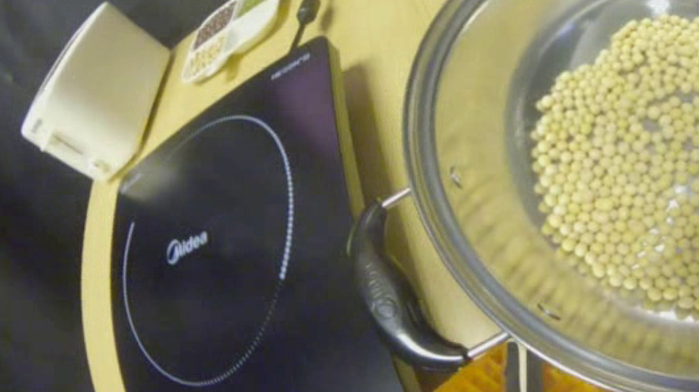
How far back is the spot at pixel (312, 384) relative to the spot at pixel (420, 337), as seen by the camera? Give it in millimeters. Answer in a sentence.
Along the viewing axis, the spot at pixel (312, 384) lies beyond the spot at pixel (420, 337) by 28 millimeters.

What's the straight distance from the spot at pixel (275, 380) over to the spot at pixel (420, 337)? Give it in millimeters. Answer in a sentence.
The distance of the spot at pixel (275, 380) from the spot at pixel (420, 337) is about 94 millimeters.

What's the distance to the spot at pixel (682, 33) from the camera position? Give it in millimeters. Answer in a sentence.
In camera coordinates, the spot at pixel (682, 33) has a depth of 165 millimeters.

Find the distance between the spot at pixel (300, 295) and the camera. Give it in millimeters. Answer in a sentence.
The spot at pixel (300, 295) sits 211 millimeters from the camera.

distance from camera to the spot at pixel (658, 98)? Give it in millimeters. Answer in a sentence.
The spot at pixel (658, 98) has a depth from the camera of 170 millimeters.

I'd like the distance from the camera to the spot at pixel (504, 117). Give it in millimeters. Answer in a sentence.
The spot at pixel (504, 117) lies at roughly 202 millimeters from the camera.

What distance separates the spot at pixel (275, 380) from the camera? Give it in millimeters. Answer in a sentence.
Seen from the camera, the spot at pixel (275, 380) lies at a depth of 203 millimeters.

